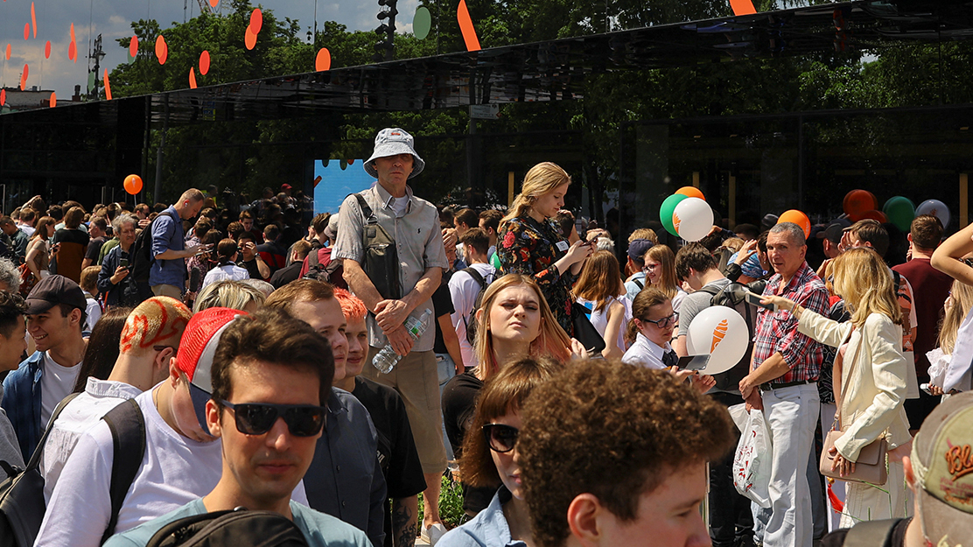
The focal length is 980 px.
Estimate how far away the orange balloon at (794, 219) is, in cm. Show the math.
Edge pixels: (779, 216), (810, 234)
Actual size: about 39.1 cm
Size in the image = sqrt((810 - 779)^2 + (234 - 216)^2) = 36 px
Depth = focal length * actual size / size in the image = 980 * 39.1 / 36 = 1064.4 cm
